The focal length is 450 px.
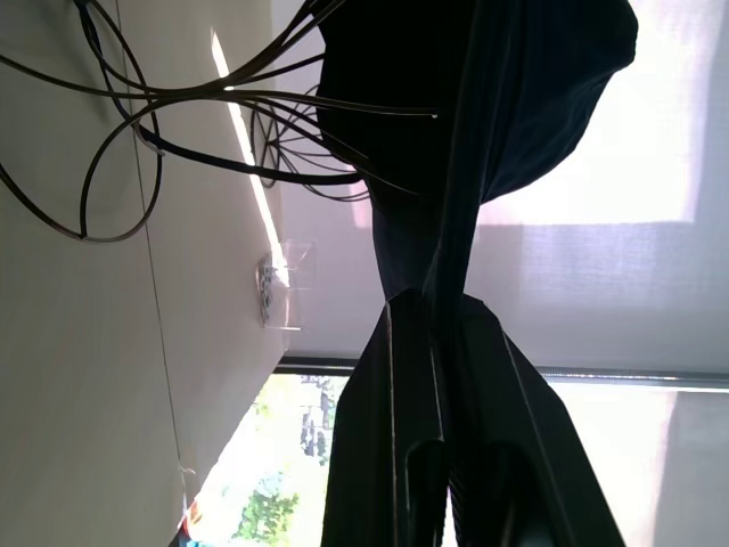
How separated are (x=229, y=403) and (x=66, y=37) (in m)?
0.451

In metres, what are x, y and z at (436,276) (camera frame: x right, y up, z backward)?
(0.013, -0.001, -0.076)

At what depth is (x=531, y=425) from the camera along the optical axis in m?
0.060

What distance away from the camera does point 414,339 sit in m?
0.073

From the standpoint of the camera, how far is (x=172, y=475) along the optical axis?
44.5 centimetres

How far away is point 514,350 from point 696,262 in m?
0.977

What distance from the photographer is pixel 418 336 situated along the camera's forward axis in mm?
74

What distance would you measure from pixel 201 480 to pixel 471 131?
540mm

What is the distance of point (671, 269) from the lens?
841 mm

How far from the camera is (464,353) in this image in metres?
0.069

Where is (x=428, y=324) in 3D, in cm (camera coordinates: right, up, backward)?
(1.2, -0.9, -7.7)

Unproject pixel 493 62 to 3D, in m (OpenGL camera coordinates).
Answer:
(0.022, 0.034, -0.073)

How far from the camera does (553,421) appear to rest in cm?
6.3

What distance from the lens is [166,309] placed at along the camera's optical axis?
417 mm

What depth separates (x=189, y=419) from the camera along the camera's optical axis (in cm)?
47.4
